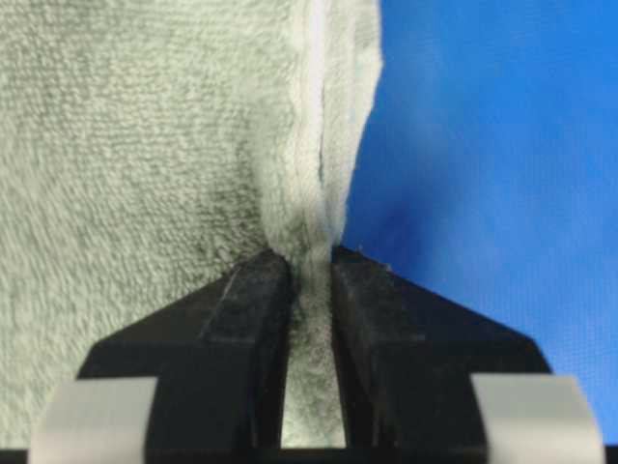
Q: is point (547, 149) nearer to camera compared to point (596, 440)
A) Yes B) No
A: B)
